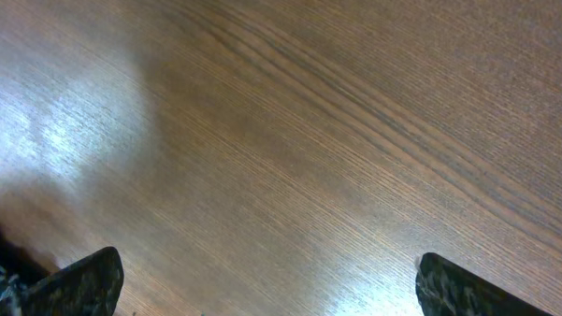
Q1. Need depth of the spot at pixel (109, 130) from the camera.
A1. approx. 299 mm

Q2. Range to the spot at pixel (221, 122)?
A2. approx. 273 mm

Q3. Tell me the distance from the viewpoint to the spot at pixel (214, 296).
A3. approx. 297 mm

